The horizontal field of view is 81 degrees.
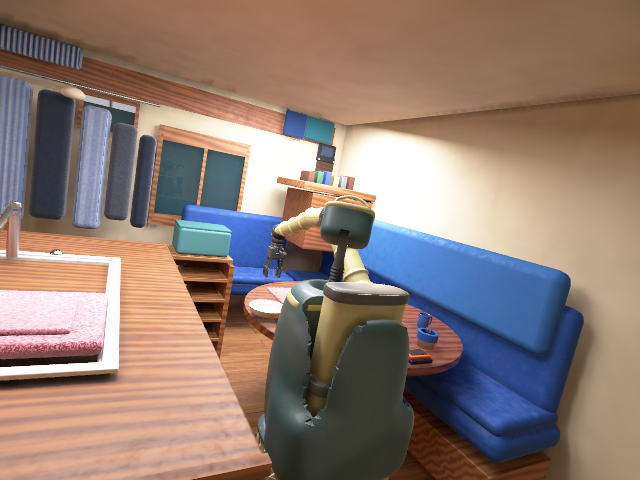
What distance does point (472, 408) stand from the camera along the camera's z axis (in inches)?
74.52

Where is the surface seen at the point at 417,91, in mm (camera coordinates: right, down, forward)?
(666, -1014, 2552)

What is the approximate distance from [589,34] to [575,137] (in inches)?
33.55

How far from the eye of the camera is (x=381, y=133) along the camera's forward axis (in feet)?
12.316

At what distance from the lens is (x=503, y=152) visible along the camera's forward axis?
2531 millimetres

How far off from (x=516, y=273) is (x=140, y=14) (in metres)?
2.574

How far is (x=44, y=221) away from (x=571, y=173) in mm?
3970

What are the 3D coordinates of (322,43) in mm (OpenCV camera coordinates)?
(14, -1063, 2023)

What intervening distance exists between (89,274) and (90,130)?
1770 millimetres

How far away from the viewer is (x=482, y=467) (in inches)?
72.25

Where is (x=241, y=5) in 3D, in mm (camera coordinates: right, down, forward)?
(-367, -1097, 1749)

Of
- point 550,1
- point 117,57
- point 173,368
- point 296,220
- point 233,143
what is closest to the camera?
point 173,368

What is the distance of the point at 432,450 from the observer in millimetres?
2082

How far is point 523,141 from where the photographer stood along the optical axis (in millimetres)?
2412

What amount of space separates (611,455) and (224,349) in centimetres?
261.5

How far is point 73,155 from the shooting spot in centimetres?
321.8

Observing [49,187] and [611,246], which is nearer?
[611,246]

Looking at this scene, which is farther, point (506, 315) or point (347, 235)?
point (506, 315)

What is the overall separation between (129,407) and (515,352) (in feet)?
6.693

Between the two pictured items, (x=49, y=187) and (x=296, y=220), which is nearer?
(x=296, y=220)

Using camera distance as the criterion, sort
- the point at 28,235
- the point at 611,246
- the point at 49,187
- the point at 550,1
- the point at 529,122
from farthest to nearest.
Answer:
the point at 49,187 > the point at 529,122 > the point at 28,235 > the point at 611,246 > the point at 550,1

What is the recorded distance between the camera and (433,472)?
206.2cm

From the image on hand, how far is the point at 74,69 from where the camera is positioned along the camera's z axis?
3082mm
